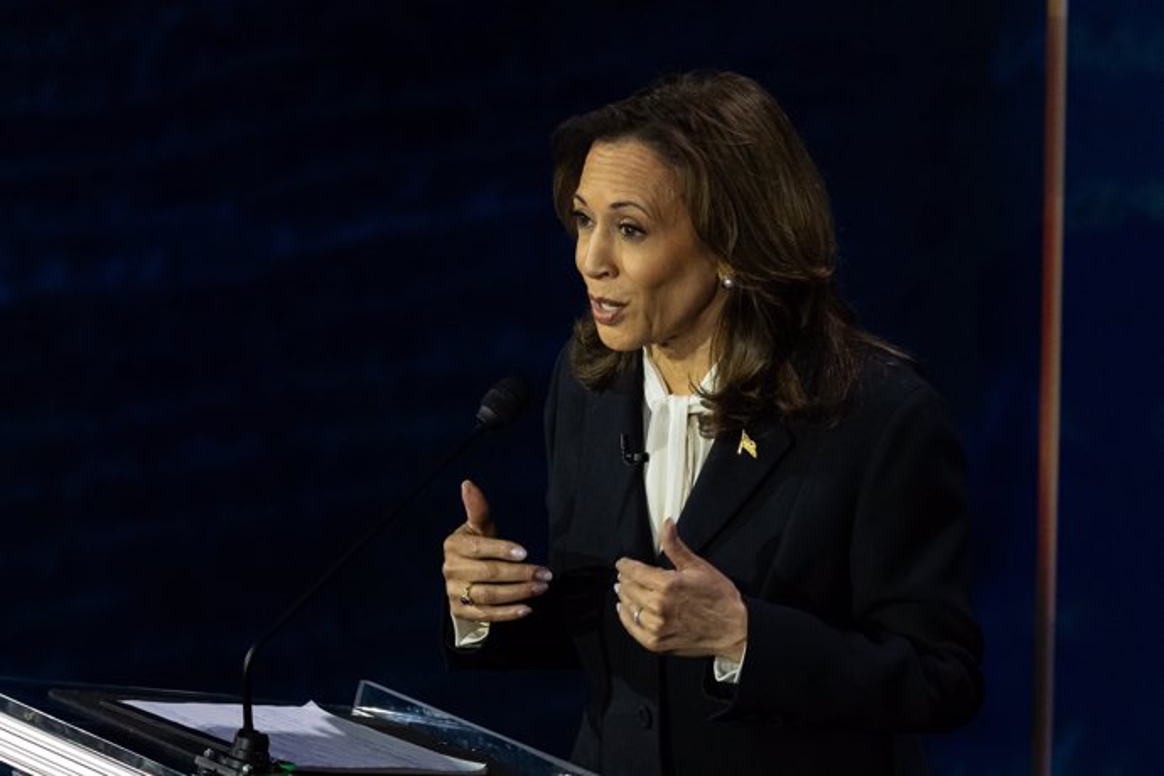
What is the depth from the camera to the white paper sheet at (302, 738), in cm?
1121.7
